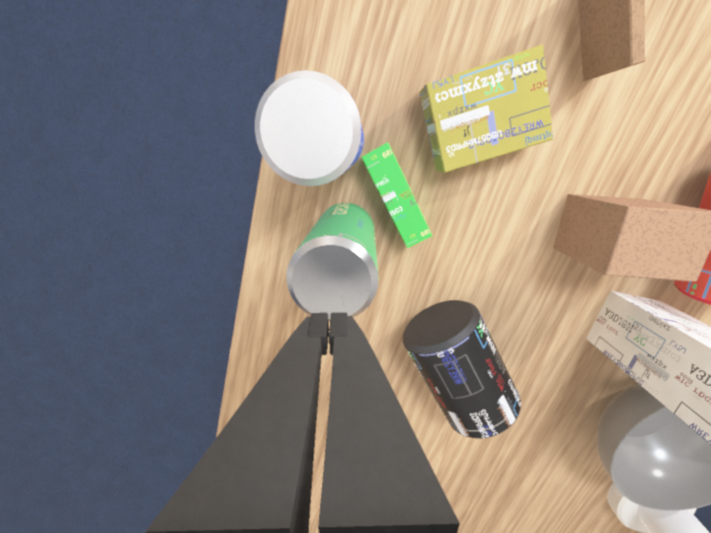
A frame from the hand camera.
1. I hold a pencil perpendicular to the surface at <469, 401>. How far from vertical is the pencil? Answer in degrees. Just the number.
9
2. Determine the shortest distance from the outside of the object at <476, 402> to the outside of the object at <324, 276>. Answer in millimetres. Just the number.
81
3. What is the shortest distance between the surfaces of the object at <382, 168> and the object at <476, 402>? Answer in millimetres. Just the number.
72
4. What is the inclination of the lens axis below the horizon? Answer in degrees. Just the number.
71
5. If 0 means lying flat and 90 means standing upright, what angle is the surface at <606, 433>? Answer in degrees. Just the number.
80
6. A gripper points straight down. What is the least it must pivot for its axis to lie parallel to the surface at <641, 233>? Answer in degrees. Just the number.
90
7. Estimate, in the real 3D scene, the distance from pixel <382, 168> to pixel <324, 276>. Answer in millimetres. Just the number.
123
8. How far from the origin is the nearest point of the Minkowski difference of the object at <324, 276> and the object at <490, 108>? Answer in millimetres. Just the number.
70
